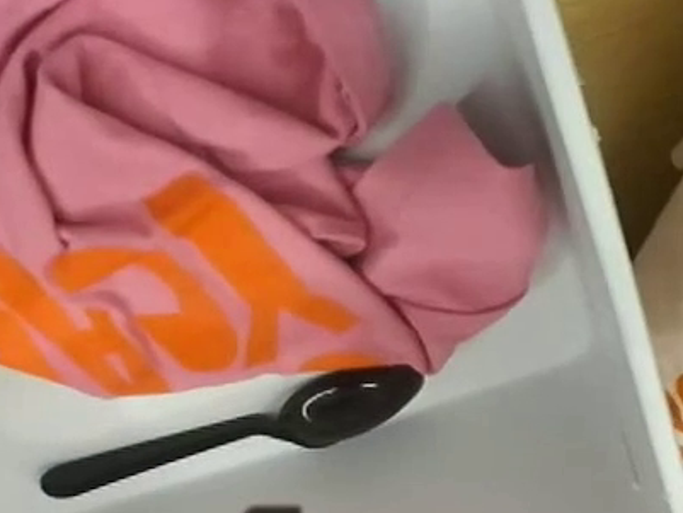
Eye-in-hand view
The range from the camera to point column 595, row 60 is 400 millimetres.
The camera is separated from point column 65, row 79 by 364 millimetres.
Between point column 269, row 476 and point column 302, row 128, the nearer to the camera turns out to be point column 302, row 128.
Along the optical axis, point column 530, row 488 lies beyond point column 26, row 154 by 58 millimetres.
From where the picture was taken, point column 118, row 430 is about 482 millimetres away.
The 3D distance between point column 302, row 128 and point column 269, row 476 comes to 165 millimetres.
